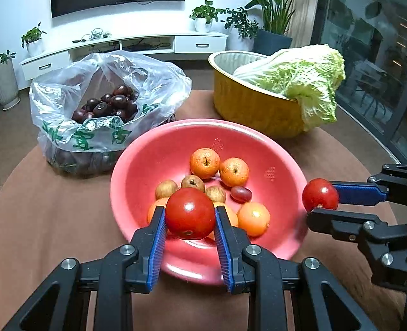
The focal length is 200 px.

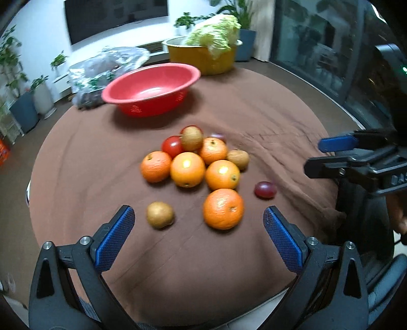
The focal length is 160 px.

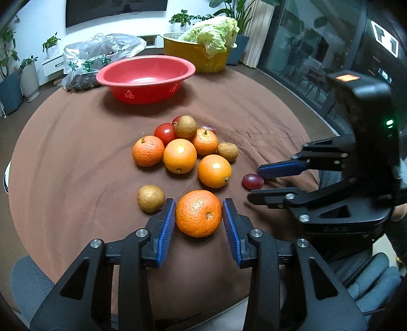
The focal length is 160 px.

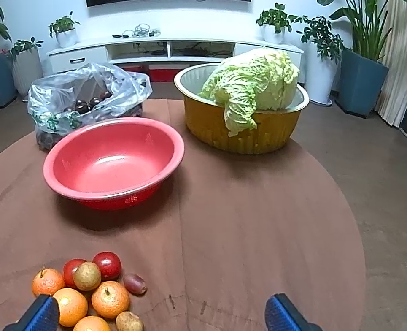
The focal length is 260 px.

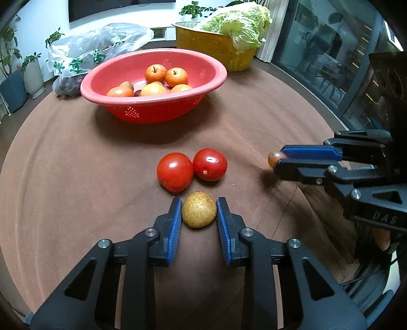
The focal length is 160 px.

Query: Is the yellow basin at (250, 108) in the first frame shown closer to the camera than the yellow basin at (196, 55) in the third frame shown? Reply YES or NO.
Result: YES.
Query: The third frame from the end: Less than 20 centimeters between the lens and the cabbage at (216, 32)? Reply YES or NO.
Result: NO.
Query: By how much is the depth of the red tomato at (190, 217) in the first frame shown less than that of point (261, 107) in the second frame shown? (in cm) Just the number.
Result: 18.0
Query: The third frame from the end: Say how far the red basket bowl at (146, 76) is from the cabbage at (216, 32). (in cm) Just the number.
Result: 20.5
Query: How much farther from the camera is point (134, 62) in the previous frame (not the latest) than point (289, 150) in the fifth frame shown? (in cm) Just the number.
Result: 187.1
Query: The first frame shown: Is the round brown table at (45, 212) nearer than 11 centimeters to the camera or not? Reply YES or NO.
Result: NO.
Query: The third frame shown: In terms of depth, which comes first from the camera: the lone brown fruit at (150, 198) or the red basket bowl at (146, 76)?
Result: lone brown fruit
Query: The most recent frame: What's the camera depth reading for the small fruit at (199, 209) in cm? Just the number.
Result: 10.7
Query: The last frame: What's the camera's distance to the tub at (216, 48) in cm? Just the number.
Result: 26.6
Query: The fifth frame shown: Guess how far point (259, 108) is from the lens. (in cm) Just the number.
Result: 23.7
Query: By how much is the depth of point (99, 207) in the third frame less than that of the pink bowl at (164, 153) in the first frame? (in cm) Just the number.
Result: 9.5
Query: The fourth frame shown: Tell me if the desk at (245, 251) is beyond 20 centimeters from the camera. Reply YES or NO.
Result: YES.
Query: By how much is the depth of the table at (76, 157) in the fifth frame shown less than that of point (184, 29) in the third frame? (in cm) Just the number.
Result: 135.5
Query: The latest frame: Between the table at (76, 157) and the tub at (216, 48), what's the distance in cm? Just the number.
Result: 32.1
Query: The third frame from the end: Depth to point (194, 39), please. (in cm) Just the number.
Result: 31.8
